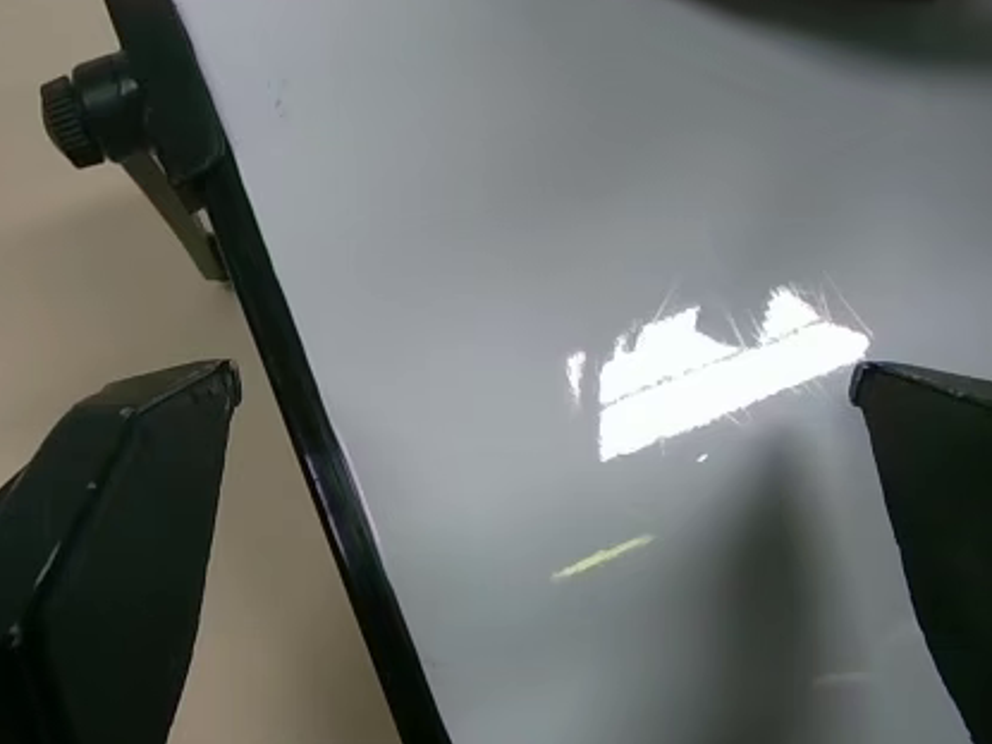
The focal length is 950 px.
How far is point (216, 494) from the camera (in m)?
0.097
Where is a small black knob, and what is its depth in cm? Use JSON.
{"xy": [68, 127], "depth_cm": 12.3}
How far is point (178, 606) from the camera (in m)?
0.083
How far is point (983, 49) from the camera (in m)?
0.134
